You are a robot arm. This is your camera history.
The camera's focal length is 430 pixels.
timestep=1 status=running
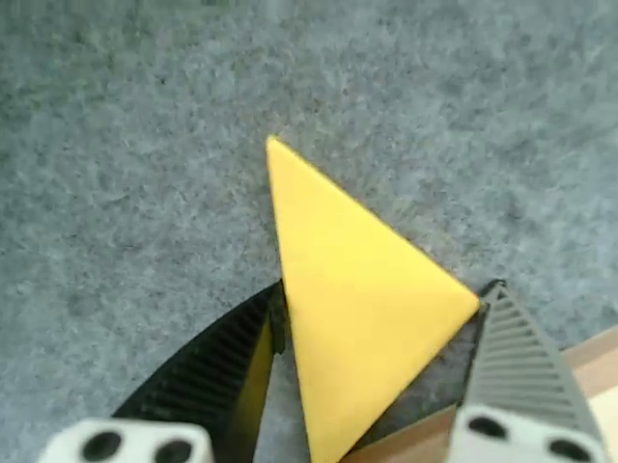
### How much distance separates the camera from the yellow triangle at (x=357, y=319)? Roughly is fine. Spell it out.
One hundred eighteen millimetres.

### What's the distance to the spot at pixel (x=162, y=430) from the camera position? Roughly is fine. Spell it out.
Seventy-three millimetres.

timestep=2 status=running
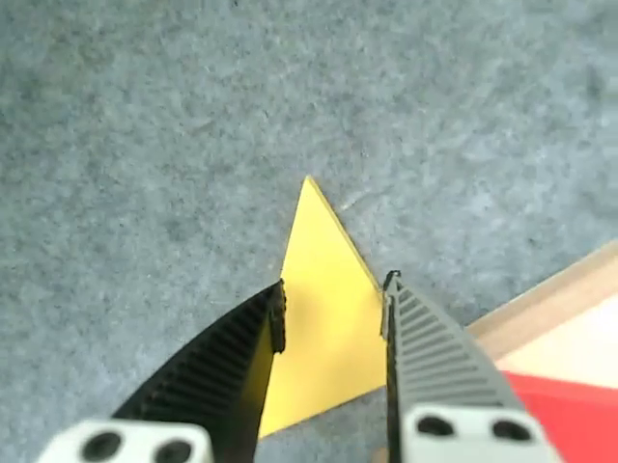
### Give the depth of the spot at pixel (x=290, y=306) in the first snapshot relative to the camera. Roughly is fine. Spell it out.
One hundred twenty millimetres.

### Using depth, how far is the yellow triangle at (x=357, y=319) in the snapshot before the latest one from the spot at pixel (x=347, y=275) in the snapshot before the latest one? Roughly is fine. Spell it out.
Thirteen millimetres.

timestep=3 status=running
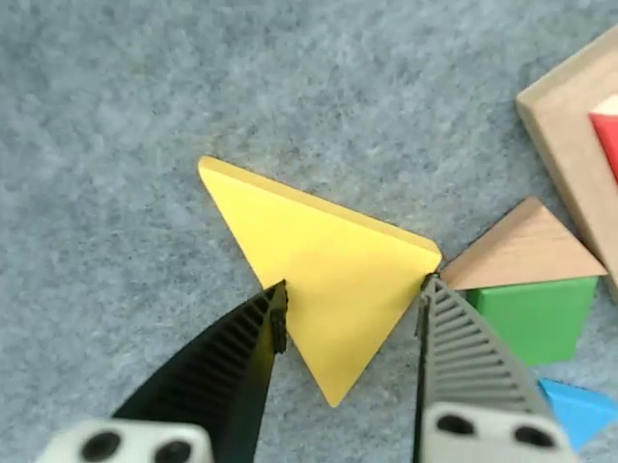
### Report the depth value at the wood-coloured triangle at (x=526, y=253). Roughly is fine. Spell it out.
One hundred eighteen millimetres.

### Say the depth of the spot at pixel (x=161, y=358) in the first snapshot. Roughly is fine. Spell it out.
One hundred twenty-nine millimetres.

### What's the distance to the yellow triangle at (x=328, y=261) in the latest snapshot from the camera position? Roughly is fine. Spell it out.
One hundred twenty millimetres.

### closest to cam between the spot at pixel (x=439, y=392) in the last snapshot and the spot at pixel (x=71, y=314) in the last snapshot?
The spot at pixel (x=439, y=392) in the last snapshot.

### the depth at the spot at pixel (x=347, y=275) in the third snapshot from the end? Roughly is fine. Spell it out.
One hundred seventeen millimetres.

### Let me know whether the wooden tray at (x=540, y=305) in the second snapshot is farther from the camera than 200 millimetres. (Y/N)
N.

